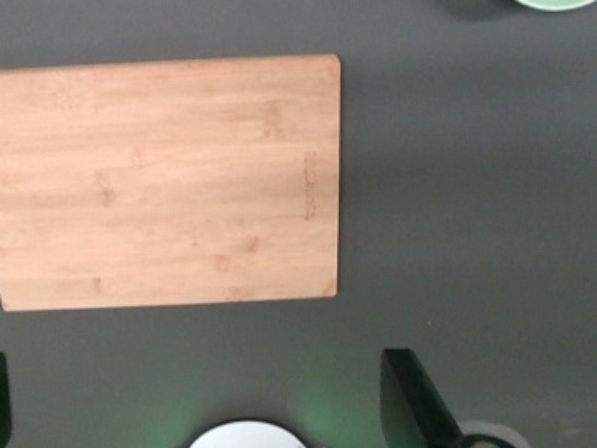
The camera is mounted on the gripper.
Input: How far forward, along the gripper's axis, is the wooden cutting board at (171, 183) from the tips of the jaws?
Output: Approximately 0.416 m.
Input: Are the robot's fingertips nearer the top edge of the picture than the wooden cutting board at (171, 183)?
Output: No.
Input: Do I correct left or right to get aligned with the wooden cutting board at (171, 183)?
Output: Left.
